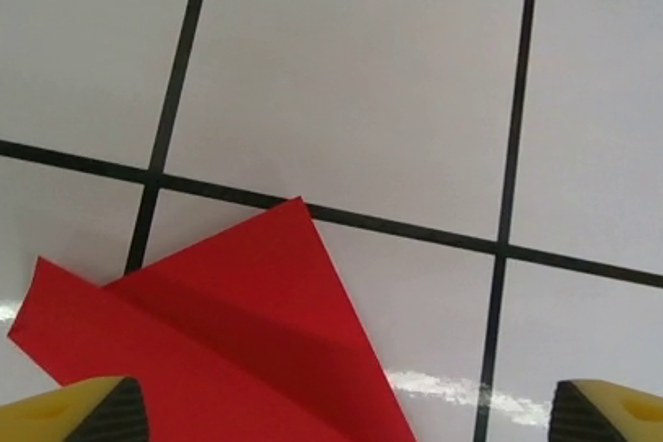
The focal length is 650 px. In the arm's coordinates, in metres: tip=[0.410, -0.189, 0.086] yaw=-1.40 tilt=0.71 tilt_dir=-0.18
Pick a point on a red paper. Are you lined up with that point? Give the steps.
Red paper: at (282, 434)
Where the gripper would land, going straight down: (265, 362)
Error right in the picture: about 0.004 m
Error up in the picture: about -0.017 m
Picture right, in the arm's axes = (cos(yaw), sin(yaw)) = (cos(-1.40), sin(-1.40)) = (0.170, -0.985)
Picture up, in the arm's axes = (-sin(yaw), cos(yaw)) = (0.985, 0.170)
Move = error right * picture right + error up * picture up = 0.004 * (0.170, -0.985) + (-0.017) * (0.985, 0.170) = (-0.016, -0.007) m
New position = tip + move = (0.410, -0.189) + (-0.016, -0.007) = (0.394, -0.196) m
Length of the move = sqrt((-0.016)^2 + (-0.007)^2) = 0.017 m
Lined up (within 0.02 m)? 0.017 < 0.02, so yes
